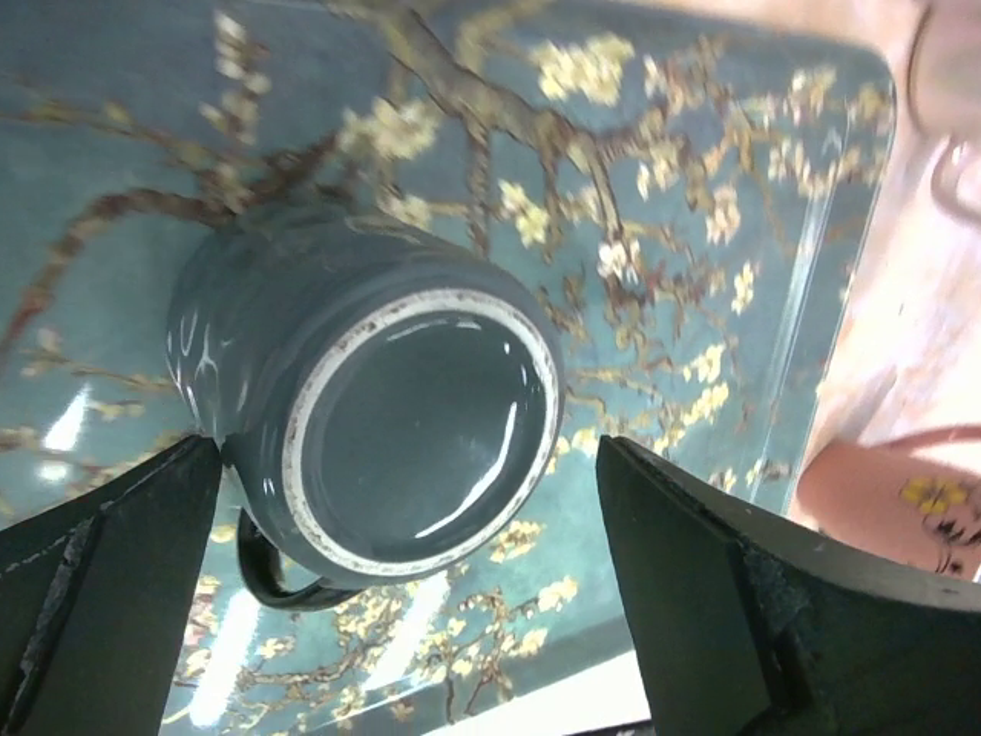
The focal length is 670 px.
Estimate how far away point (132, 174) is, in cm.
18.4
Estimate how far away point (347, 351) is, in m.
0.132
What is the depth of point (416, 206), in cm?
22.7
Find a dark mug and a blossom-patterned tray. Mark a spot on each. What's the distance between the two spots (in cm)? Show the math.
Dark mug: at (365, 359), depth ≈ 13.4 cm
Blossom-patterned tray: at (9, 146), depth ≈ 16.9 cm
Difference in the image plane ≈ 10.9 cm
Depth difference = 16.9 - 13.4 = 3.5 cm
Straight-line distance = √(difference in the image plane² + depth difference²) = √(10.9² + 3.5²) = 11.4 cm
